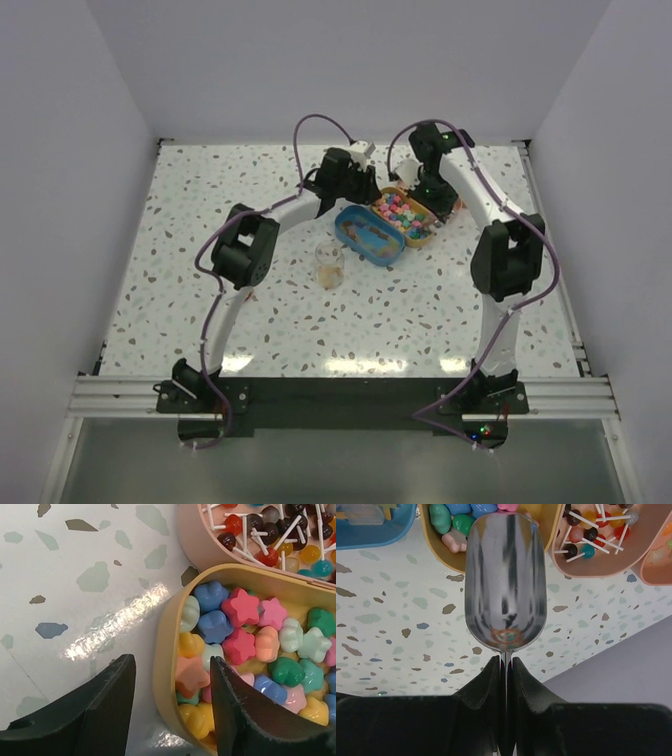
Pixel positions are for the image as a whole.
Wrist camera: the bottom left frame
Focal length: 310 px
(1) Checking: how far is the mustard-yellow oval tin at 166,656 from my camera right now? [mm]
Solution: The mustard-yellow oval tin at 166,656 sits about 157 mm away.
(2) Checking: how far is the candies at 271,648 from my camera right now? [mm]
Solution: The candies at 271,648 sits about 196 mm away.
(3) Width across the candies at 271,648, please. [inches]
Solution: roughly 0.6 in
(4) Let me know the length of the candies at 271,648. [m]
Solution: It measures roughly 0.023 m.
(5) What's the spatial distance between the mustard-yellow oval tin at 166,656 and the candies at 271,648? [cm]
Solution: 7.5 cm or so.
